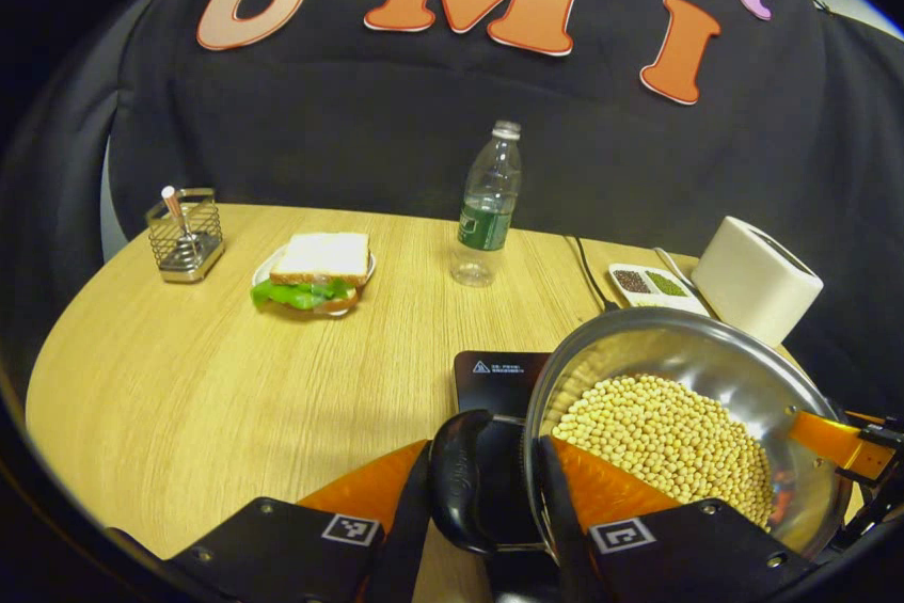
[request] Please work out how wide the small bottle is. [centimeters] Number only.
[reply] 6.0
